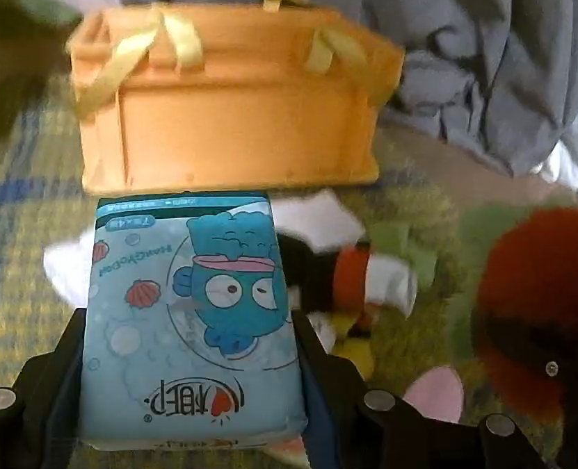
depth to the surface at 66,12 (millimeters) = 387
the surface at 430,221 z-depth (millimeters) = 400
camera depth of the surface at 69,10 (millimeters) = 391
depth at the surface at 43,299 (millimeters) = 256
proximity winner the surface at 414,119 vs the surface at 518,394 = surface at 518,394
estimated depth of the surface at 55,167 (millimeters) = 381
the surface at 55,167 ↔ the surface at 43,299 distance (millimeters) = 182
